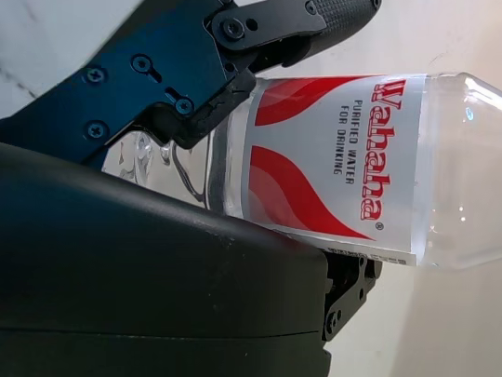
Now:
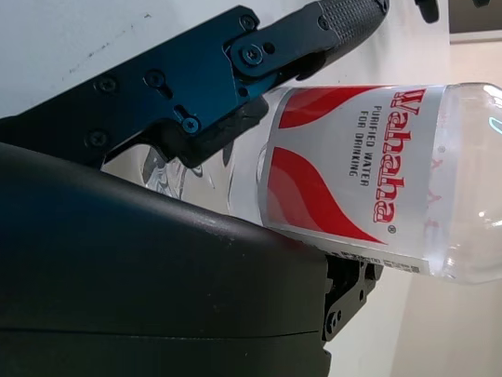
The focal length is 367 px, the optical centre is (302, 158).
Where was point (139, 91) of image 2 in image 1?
moved
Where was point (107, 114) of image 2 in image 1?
moved
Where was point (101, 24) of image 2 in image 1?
out of view
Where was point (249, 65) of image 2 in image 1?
moved
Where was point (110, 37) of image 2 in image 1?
out of view
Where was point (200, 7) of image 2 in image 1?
out of view
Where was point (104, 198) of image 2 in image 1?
on the gripper
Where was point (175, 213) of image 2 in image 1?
on the gripper
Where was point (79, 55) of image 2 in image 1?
out of view
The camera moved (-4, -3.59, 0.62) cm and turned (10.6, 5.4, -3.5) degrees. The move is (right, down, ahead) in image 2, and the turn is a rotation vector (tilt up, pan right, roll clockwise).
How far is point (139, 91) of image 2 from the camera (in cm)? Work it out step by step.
In image 1: it moved, so can't triangulate
Depth ≈ 7.2 cm
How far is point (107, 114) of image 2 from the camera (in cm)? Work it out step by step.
In image 1: it moved, so can't triangulate
Depth ≈ 6.8 cm
